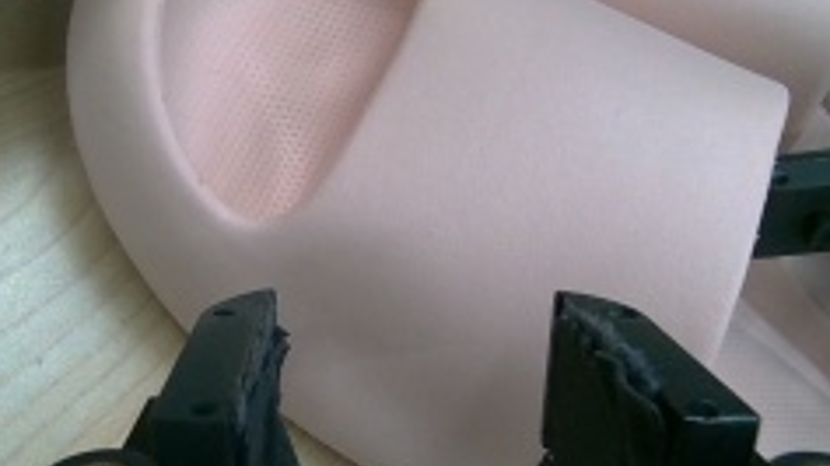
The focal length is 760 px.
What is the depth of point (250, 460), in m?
0.080
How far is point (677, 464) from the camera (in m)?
0.074
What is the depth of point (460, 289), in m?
0.132
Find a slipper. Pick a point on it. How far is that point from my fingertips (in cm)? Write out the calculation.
Where the fingertips would meet: at (407, 357), depth ≈ 11.2 cm
Slipper: at (397, 138), depth ≈ 13.2 cm
Forward = object depth − fingertip depth = 13.2 − 11.2 = 2.0 cm
Right of the fingertips ≈ 0.0 cm
Down from the fingertips ≈ -3.7 cm
Distance = √(forward² + right² + down²) = √(2.0² + 0.0² + (-3.7)²) = 4.2 cm
